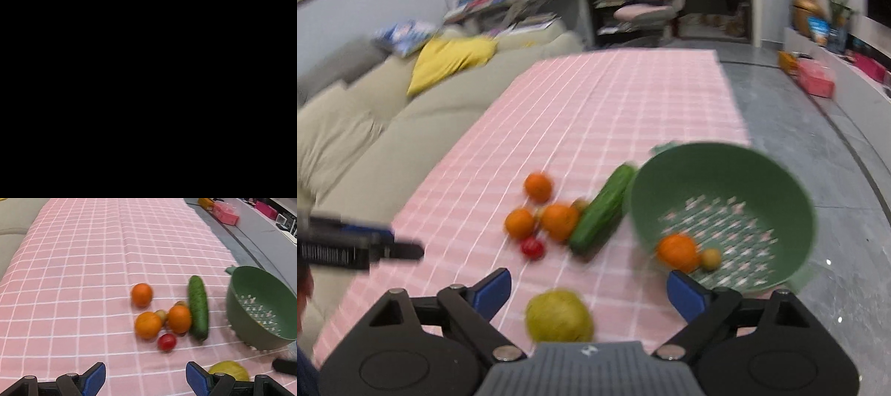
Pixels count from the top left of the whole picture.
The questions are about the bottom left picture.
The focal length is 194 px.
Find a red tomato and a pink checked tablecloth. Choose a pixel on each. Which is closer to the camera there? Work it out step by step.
Red tomato: pixel (166, 342), depth: about 29.6 cm
Pink checked tablecloth: pixel (92, 250), depth: about 45.0 cm
Depths: 29.6 < 45.0
Closer to the camera: red tomato
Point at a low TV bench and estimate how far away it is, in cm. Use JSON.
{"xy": [259, 226], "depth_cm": 147.6}
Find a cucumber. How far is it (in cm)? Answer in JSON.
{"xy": [197, 307], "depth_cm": 33.2}
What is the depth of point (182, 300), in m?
0.354
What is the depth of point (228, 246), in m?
1.436
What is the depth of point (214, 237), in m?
0.601
